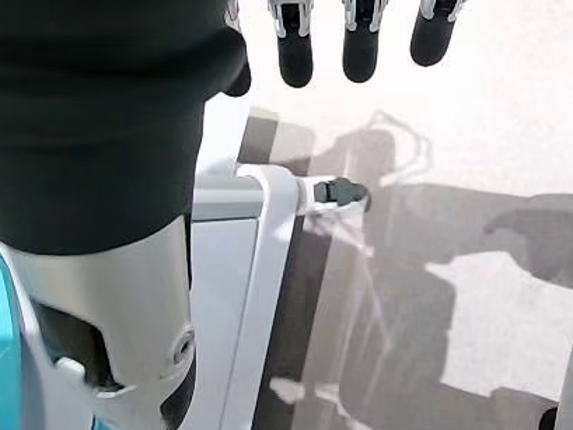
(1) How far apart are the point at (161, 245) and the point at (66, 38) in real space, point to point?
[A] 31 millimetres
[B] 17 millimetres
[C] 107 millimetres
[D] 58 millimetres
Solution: [A] 31 millimetres
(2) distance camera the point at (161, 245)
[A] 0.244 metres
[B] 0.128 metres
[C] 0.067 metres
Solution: [C] 0.067 metres
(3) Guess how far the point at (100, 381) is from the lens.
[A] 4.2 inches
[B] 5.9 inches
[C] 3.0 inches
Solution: [C] 3.0 inches
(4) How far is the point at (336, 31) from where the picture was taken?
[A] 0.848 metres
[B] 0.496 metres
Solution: [A] 0.848 metres
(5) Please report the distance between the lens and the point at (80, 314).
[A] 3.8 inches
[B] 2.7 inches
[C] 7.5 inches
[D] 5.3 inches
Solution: [B] 2.7 inches
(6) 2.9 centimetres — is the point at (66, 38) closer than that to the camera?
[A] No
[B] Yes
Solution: [A] No
